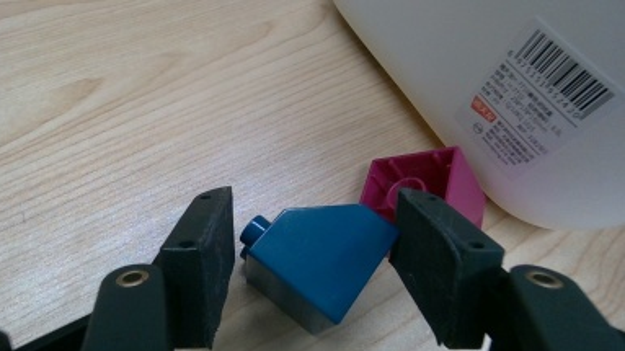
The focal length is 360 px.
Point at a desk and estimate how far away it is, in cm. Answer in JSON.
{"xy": [95, 90], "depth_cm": 14.4}
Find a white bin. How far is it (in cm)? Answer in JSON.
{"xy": [454, 74], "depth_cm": 11.8}
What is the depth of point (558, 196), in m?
0.108
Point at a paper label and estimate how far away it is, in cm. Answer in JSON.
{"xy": [552, 90], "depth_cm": 9.2}
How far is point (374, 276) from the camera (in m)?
0.123
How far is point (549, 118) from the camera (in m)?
0.096
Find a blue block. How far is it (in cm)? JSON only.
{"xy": [317, 262], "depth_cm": 8.3}
